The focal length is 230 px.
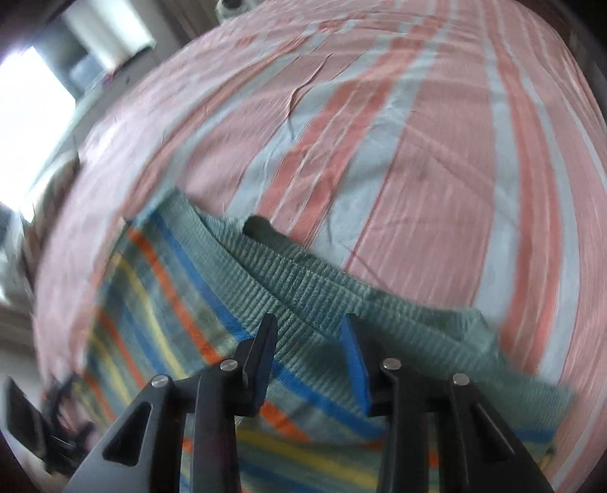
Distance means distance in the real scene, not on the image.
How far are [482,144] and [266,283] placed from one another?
0.21 meters

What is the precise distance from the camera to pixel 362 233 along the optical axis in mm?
137

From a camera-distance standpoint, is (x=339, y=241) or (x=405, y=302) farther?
(x=339, y=241)

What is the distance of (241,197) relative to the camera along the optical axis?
0.16 meters

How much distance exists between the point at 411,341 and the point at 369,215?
7.8 centimetres

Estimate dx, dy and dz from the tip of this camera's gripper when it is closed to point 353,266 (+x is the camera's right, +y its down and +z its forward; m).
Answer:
(0.025, -0.033, 0.002)

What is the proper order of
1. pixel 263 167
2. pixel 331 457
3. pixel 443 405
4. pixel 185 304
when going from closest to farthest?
pixel 443 405 < pixel 331 457 < pixel 185 304 < pixel 263 167

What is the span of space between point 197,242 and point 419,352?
158 millimetres

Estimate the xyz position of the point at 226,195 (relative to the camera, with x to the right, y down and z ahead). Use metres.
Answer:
(-0.062, -0.049, 0.168)

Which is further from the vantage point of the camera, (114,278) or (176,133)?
(176,133)

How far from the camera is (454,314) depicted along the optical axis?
108 mm

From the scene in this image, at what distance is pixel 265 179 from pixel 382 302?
0.12 metres

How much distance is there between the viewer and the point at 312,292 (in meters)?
0.13

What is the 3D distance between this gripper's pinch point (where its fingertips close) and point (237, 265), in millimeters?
57

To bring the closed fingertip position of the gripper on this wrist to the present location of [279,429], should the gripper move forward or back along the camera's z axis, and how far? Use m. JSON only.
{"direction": "back", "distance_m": 0.023}

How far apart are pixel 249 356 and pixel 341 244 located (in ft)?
0.27

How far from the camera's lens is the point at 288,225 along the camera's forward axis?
14.9 cm

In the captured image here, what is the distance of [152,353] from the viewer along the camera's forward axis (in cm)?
13.6

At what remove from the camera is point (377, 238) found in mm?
134

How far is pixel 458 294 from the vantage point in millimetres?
112

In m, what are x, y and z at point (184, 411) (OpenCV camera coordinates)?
(-0.043, 0.053, 0.061)

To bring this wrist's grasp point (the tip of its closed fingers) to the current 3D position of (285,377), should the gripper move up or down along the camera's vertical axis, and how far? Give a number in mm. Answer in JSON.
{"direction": "down", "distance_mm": 28}

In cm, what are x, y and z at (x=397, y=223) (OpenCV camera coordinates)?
(5.5, -2.2, 13.4)

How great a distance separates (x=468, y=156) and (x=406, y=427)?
18.6cm

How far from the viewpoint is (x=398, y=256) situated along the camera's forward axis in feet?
0.42

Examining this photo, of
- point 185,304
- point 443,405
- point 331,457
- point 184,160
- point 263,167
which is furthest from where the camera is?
point 184,160

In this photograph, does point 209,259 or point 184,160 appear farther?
point 184,160
